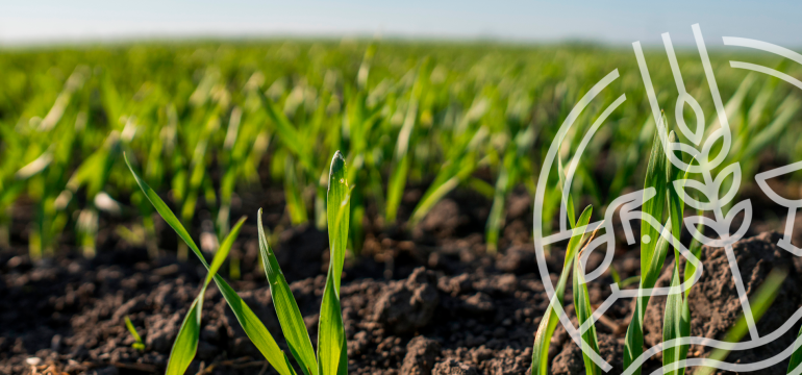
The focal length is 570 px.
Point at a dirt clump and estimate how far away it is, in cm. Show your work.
Pixel: (408, 302)
Opposite edges: (382, 325), (436, 277)
Apparent size = √((436 − 382)² + (325 − 277)²) = 72 px
True size ≈ 4.0 cm
Distance = focal length × true size ÷ apparent size = 570 × 4.0 ÷ 72 = 31.7 cm
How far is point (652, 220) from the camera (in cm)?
22.7
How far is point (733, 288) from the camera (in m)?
0.280
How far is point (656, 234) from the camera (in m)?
0.226
